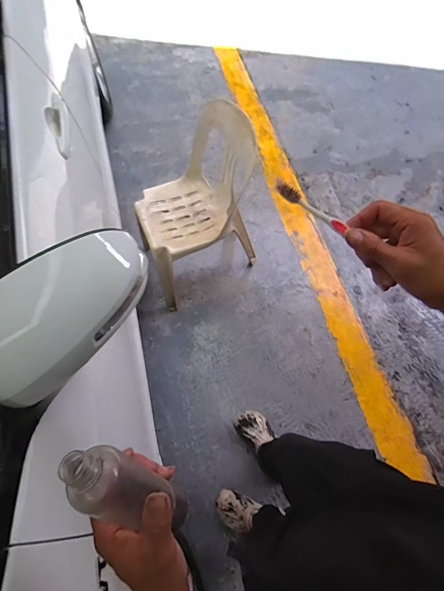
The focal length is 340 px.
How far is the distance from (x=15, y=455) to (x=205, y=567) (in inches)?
45.00

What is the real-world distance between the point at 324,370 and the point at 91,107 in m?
1.791

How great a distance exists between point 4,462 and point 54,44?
189.0 cm

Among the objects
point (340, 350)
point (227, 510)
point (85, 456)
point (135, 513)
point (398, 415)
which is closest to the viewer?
point (85, 456)

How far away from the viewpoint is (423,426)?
1496 millimetres

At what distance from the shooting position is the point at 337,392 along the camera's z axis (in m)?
1.568

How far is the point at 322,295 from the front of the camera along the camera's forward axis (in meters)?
1.817

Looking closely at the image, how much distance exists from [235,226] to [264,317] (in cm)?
49.1

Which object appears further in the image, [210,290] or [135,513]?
[210,290]

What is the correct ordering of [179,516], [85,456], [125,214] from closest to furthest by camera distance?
[85,456], [179,516], [125,214]

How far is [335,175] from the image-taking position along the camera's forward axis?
2184 millimetres

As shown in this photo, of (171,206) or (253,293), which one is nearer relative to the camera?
(171,206)

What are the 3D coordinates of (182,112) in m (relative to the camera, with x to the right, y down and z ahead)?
(-0.298, -1.371, 2.562)

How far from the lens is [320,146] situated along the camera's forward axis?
2.313 meters

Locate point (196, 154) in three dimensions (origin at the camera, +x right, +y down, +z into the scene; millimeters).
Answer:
(-111, -617, 1499)

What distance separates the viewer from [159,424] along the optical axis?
152.2cm

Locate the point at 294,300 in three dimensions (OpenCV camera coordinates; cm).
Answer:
(38.2, 2.4, 180.8)

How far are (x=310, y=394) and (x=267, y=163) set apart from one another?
150.5 cm

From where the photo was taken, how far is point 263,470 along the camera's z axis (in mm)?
1372

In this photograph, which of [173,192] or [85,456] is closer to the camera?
[85,456]

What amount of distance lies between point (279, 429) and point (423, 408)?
651 mm

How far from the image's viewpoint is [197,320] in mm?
1785

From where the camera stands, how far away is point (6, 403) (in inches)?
18.01
